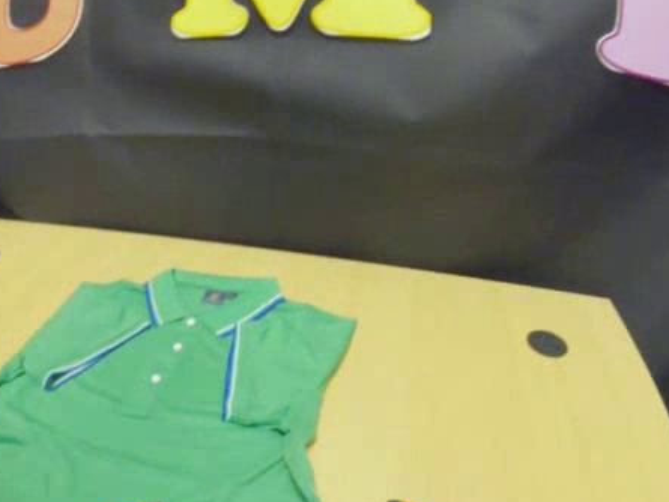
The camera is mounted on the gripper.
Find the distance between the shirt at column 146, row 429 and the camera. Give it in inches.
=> 14.6
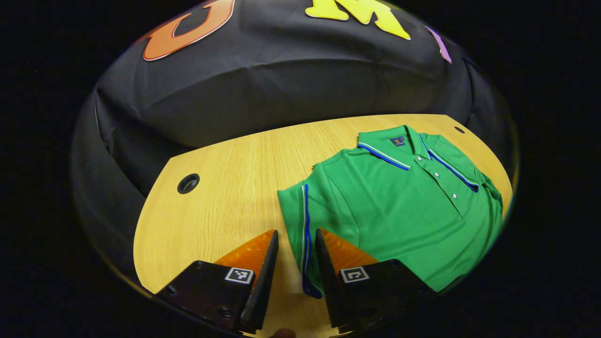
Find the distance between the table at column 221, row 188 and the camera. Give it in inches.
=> 7.9
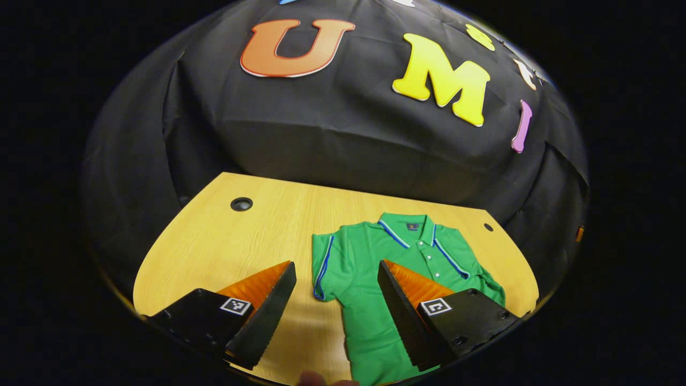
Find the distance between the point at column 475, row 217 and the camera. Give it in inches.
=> 20.0
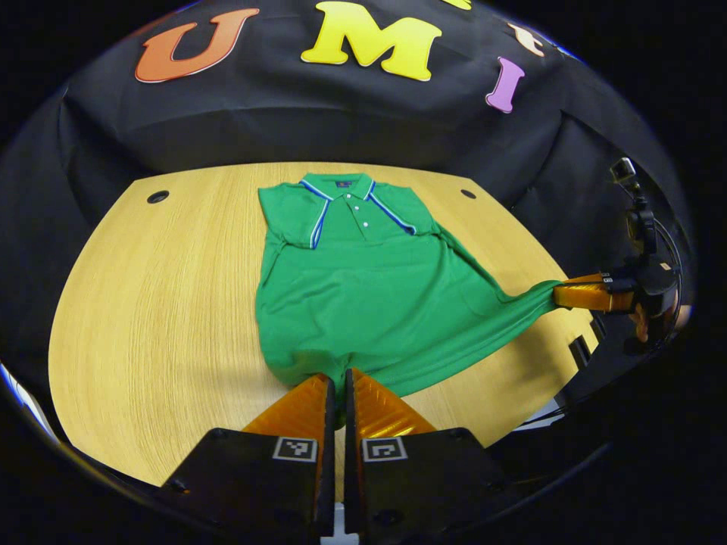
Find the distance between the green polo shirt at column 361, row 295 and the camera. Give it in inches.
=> 12.0
